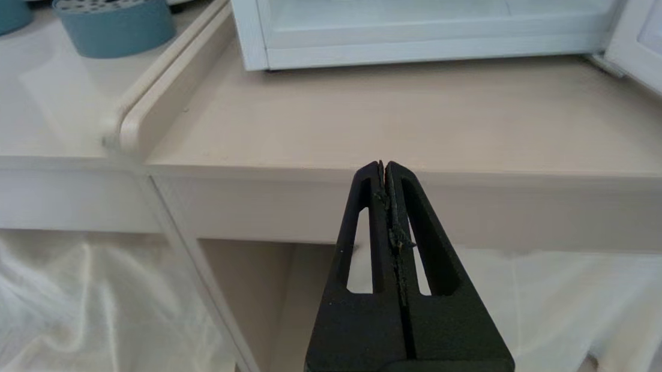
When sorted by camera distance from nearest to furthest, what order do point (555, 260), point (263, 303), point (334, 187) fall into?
point (334, 187) < point (555, 260) < point (263, 303)

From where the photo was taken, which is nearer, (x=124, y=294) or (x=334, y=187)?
(x=334, y=187)

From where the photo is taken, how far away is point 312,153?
304mm

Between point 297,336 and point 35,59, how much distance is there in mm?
562

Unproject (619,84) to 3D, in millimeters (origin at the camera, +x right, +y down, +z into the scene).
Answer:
(270, -95, 350)

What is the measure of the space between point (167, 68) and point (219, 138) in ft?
0.326

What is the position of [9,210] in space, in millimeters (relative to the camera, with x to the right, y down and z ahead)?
(-305, 23, 380)

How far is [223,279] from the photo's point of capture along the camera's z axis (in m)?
0.465

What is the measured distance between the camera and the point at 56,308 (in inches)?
26.82

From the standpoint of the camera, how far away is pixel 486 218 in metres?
0.311

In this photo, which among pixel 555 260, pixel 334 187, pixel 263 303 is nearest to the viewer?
pixel 334 187

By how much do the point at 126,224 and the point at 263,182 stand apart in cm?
17.1

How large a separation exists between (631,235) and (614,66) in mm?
160

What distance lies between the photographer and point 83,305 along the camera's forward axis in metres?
0.655

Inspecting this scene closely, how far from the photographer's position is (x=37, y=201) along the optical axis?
0.366m

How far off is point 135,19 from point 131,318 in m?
0.469

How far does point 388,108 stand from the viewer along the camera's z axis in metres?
0.341

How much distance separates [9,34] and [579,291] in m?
0.828

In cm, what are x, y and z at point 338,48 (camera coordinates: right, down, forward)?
(0.7, -12.9, 36.6)

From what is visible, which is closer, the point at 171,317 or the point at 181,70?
the point at 181,70

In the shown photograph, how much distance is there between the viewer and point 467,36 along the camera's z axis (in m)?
0.360

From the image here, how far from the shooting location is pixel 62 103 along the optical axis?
0.383 m
